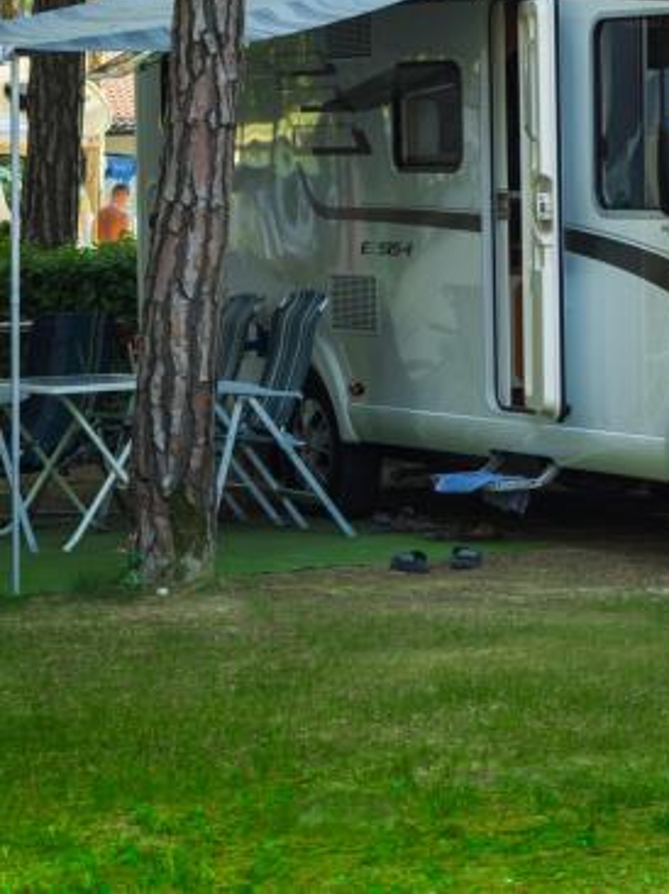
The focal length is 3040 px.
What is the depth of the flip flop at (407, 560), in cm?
1182.8
